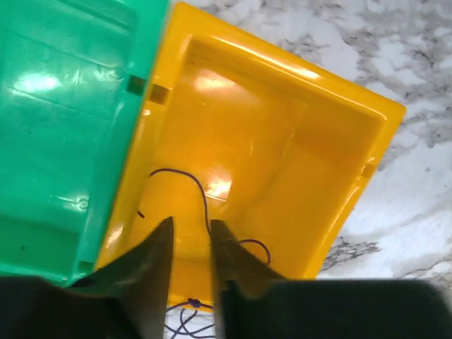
Does the glossy yellow plastic bin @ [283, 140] appear on the left or right relative to the tool tip?
Right
How far does the arm still need to advance before the fingertips are even with the glossy yellow plastic bin? Round it.
9 centimeters
